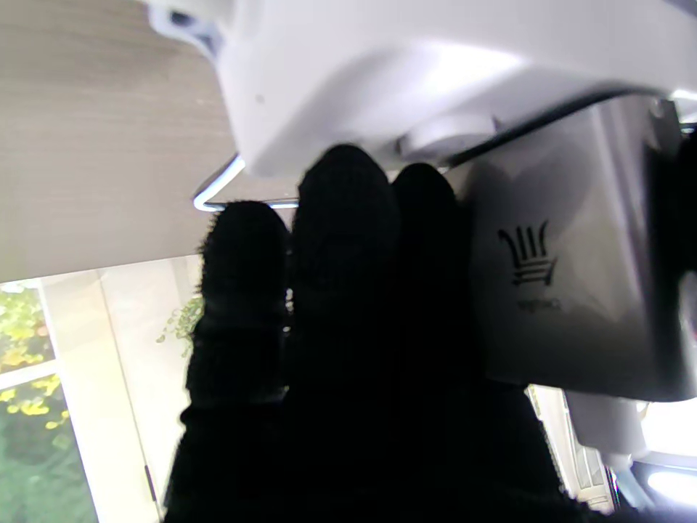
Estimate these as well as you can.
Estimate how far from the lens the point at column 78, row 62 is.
About 3.0 inches.

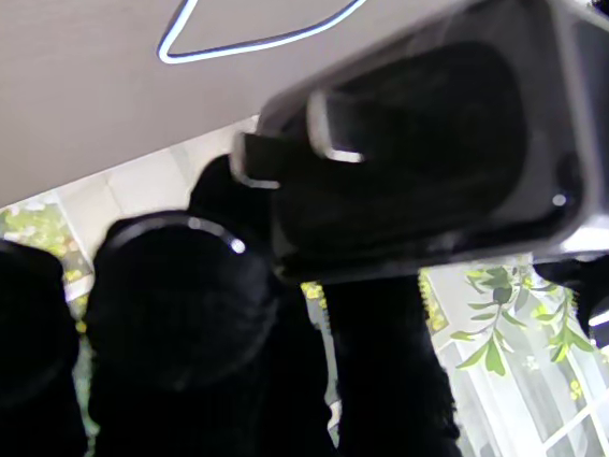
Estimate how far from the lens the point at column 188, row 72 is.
About 14.0 inches.

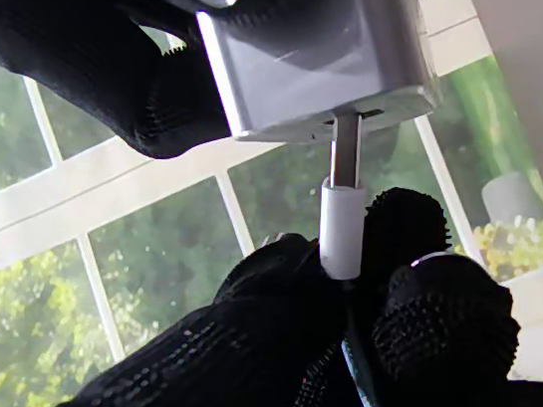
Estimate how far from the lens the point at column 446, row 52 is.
About 20.2 inches.

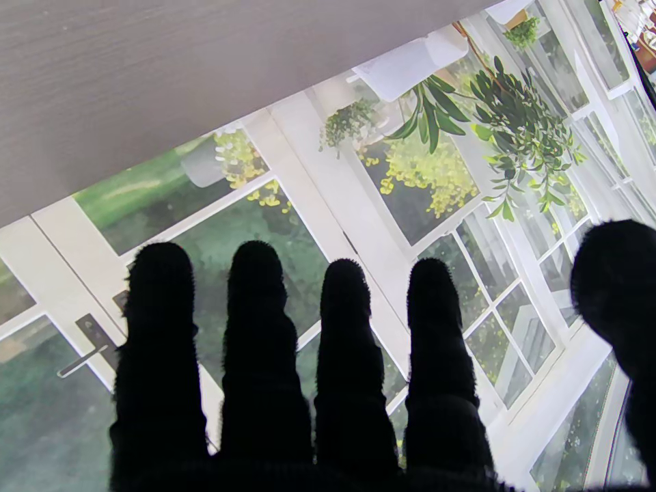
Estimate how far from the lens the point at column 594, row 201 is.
About 34.8 inches.

